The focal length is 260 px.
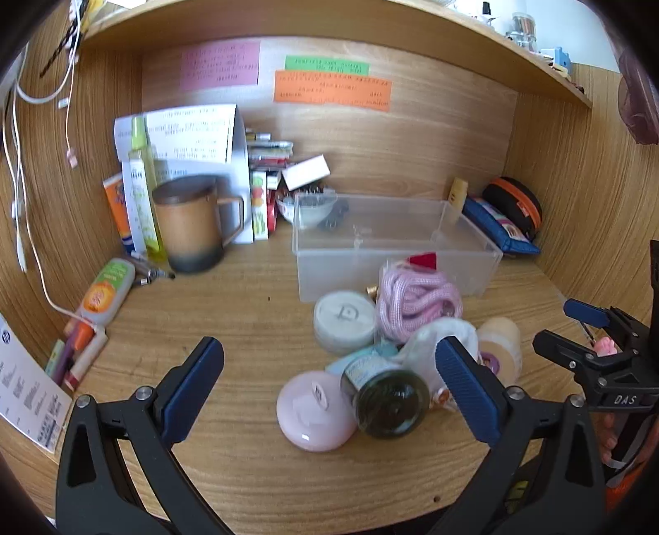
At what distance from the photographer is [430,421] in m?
0.18

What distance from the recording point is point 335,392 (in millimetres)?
162

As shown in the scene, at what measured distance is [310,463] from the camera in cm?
14.8

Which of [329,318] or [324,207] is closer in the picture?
[329,318]

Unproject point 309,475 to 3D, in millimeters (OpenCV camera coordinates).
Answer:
(-15, 151, 139)

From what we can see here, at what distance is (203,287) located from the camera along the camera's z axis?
0.971 feet

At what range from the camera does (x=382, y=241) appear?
1.374ft

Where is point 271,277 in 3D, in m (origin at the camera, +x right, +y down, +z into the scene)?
(-0.075, 0.013, 0.325)

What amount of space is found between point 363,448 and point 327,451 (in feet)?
0.09

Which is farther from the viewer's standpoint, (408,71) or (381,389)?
(408,71)

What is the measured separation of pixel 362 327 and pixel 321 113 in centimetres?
37.0

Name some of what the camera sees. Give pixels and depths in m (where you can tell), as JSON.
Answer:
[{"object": "brown mug", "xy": [194, 223], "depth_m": 0.273}, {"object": "pink coiled cord", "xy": [417, 301]}, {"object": "pink round case", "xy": [316, 411], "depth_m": 0.151}, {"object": "clear plastic bin", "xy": [396, 243]}, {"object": "white round tin", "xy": [345, 322], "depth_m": 0.235}, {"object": "white cloth pouch", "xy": [438, 342]}]

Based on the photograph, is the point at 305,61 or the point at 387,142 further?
the point at 387,142

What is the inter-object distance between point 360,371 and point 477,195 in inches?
22.01

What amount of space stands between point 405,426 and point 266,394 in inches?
5.15

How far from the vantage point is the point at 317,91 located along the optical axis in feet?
1.20

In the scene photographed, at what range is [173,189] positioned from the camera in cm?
26.3

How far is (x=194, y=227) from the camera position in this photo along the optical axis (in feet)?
0.90
